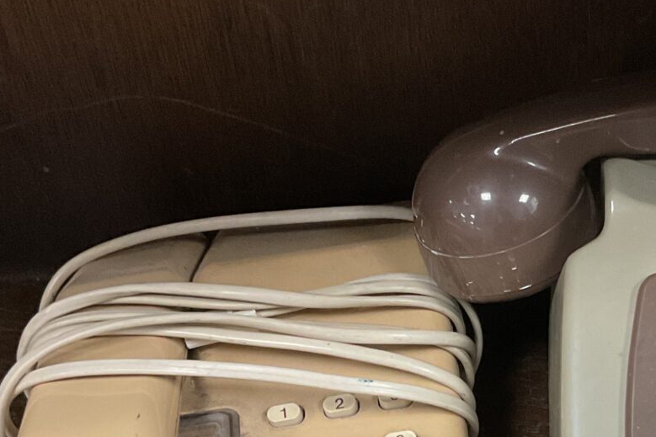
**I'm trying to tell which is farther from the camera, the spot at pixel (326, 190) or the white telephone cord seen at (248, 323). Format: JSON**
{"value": "spot at pixel (326, 190)"}

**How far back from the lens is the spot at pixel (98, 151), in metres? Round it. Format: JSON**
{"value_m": 0.73}

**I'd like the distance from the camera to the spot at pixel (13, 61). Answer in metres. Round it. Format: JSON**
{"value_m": 0.70}

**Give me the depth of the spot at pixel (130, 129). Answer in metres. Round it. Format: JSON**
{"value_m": 0.72}

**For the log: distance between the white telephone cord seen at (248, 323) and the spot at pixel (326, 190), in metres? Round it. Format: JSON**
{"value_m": 0.12}

